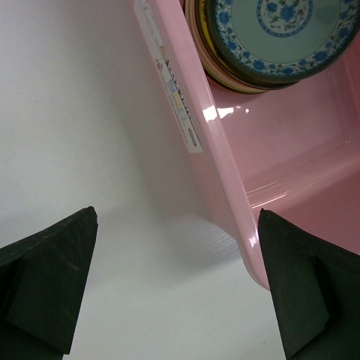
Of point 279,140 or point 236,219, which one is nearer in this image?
point 236,219

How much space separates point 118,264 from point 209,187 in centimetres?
13.1

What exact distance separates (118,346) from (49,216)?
0.546 ft

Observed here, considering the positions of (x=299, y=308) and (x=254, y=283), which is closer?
(x=299, y=308)

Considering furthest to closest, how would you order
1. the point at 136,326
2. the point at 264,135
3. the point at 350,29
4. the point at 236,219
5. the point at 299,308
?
the point at 264,135
the point at 136,326
the point at 350,29
the point at 236,219
the point at 299,308

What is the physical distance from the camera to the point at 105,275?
32.2cm

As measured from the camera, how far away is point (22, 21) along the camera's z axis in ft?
0.93

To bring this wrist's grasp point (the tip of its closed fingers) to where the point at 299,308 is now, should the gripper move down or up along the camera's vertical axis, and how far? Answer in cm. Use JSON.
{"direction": "down", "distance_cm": 2.4}

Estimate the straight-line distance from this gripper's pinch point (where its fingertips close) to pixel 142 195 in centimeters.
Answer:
18.2

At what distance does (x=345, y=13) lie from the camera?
0.27 metres

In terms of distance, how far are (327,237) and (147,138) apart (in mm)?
212

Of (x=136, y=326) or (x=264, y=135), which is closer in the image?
(x=136, y=326)

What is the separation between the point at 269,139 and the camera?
36.5cm

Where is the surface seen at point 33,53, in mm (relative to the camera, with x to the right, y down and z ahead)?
(-142, -124, 289)

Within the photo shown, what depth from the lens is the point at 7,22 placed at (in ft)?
0.92

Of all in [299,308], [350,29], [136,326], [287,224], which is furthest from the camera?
[136,326]

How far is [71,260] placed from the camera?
0.12m

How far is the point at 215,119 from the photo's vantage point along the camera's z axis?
193mm

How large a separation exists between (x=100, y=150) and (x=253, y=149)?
180 mm

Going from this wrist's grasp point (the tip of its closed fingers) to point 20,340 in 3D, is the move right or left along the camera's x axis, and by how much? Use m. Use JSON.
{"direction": "left", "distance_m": 0.043}

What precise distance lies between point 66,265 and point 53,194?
0.692ft

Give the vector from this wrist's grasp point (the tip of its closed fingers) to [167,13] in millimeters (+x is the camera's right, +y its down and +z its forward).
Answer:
(-7, -121, 31)

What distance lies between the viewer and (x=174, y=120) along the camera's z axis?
1.083 ft

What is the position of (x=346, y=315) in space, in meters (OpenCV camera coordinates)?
(0.040, 0.032, 0.067)

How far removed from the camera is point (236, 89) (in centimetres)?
32.1

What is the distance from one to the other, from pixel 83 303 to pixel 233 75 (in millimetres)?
285

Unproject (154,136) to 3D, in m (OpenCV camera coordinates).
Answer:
(-0.027, -0.048, 0.326)
